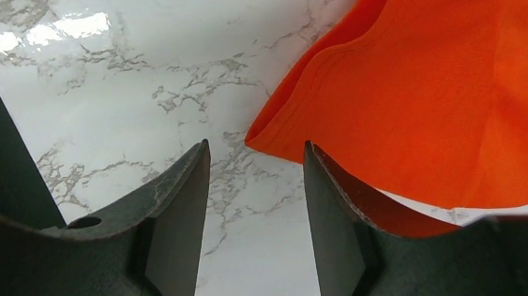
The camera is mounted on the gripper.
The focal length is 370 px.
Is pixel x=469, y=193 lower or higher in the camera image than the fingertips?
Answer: lower
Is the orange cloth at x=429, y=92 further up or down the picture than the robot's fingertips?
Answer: up
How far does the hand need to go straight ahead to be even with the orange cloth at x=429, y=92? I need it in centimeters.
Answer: 4.3
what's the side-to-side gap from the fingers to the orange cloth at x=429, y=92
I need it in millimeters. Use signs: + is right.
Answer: 88
